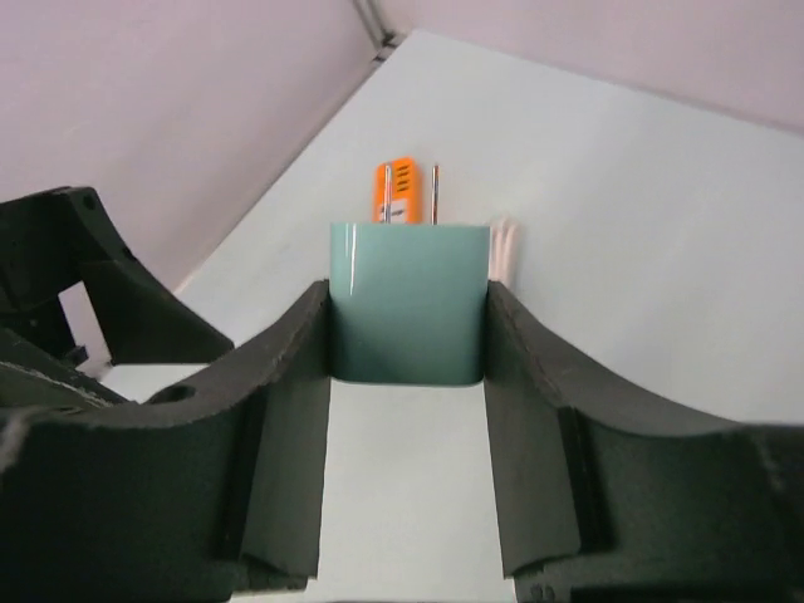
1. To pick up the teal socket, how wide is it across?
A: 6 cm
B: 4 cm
B
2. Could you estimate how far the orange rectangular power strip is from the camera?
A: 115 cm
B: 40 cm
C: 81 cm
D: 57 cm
D
